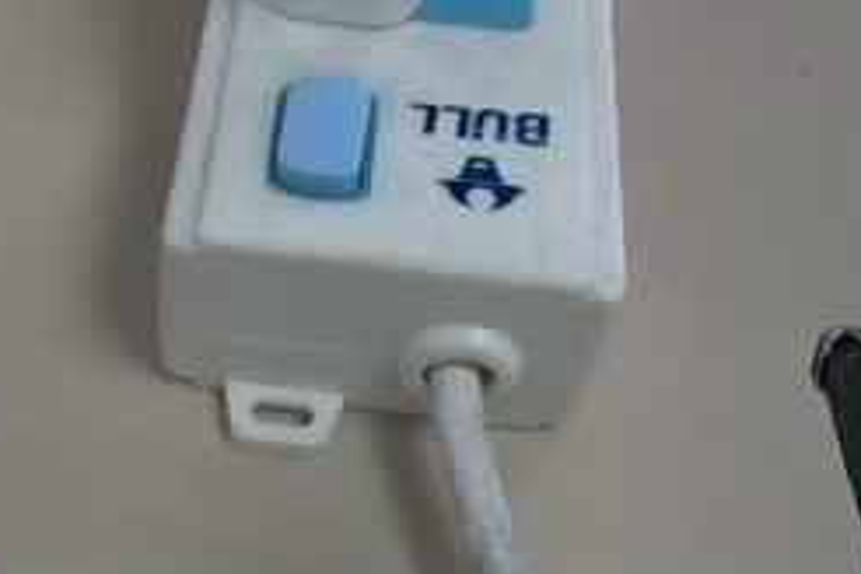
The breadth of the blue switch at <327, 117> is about 1.2 cm.
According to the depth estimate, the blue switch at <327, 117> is 17.3 cm from the camera.
